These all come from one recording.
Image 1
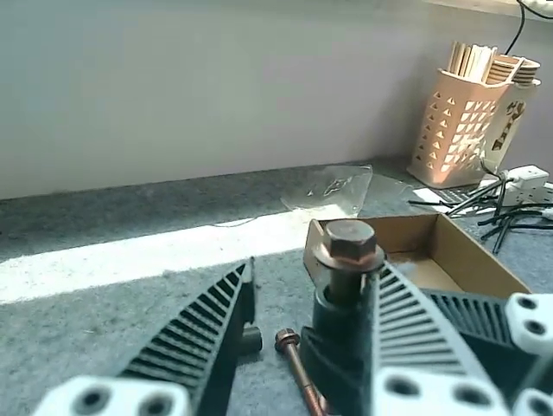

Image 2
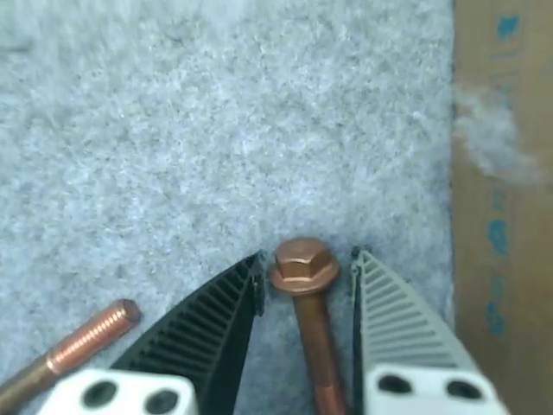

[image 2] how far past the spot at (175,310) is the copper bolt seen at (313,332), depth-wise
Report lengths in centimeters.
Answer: 2.1 cm.
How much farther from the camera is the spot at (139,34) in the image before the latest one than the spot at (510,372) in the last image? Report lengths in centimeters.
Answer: 30.8 cm.
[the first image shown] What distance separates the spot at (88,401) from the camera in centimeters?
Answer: 7.4 cm.
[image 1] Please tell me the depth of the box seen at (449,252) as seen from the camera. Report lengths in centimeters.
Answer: 40.3 cm.
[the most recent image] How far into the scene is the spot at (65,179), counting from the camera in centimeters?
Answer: 11.6 cm.
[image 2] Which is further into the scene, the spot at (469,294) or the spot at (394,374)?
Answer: The spot at (469,294).
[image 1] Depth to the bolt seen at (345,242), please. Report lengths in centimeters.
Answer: 12.0 cm.
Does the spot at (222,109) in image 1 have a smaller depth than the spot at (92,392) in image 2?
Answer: No.
